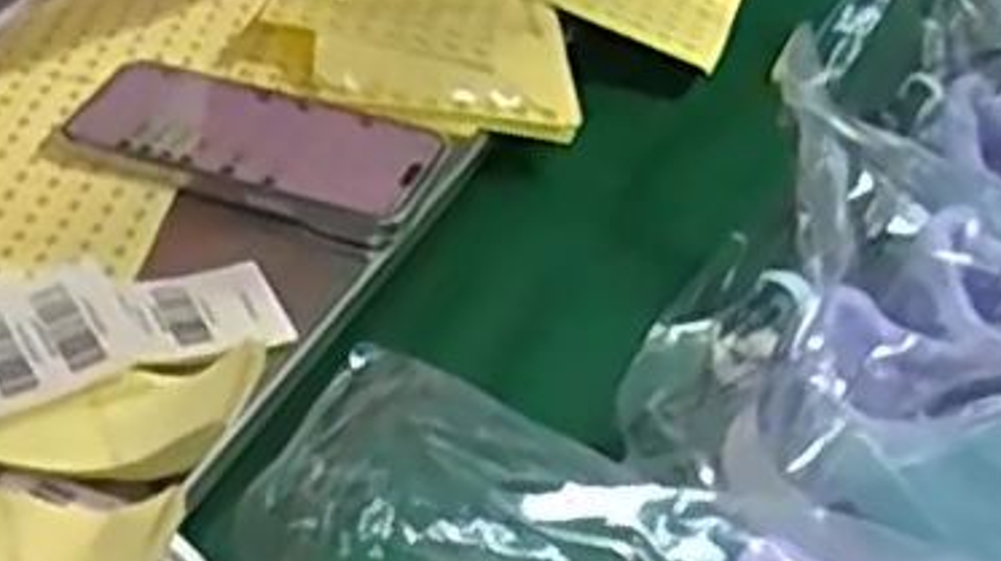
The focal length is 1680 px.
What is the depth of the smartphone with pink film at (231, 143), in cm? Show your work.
Endpoints: (85, 100), (415, 198)
True size ≈ 15.3 cm
Size in pixels = √((415 - 85)² + (198 - 100)²) = 344 px
Distance from the camera = focal length × true size / size in pixels = 1680 × 15.3 / 344 = 74.7 cm
